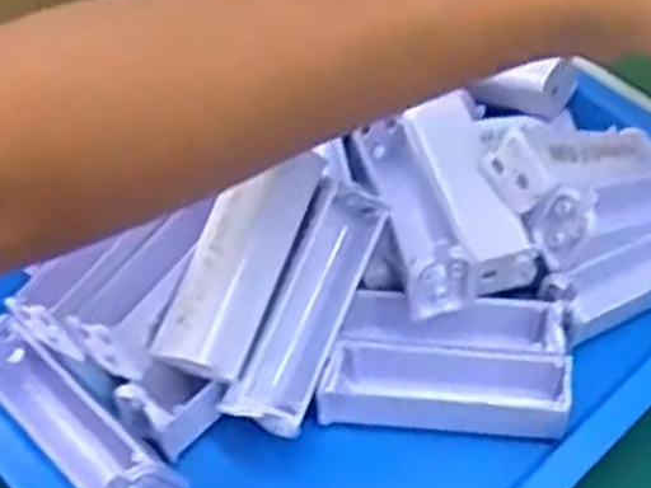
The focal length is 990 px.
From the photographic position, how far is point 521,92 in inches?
18.79

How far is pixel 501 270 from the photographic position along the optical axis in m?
0.421

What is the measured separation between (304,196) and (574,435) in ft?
0.473

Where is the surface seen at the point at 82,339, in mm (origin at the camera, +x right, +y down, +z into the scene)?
(-90, 37, 395)

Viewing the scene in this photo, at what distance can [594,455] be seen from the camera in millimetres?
369

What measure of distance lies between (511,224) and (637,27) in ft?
0.330

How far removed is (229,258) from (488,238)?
0.360ft

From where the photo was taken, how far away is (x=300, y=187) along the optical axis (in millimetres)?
407

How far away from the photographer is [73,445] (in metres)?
0.440

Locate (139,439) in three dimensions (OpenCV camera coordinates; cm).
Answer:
(-7.3, 7.9, 41.5)

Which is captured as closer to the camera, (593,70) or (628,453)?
(628,453)

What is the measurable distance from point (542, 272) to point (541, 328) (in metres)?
0.027

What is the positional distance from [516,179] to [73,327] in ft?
0.617

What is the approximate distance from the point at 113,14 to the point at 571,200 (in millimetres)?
198

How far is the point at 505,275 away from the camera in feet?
1.384

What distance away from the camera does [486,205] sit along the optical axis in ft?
1.414

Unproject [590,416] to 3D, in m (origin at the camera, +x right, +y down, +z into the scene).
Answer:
(0.106, 0.069, 0.383)

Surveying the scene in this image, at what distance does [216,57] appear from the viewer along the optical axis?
0.322m

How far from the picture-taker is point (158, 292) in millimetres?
400
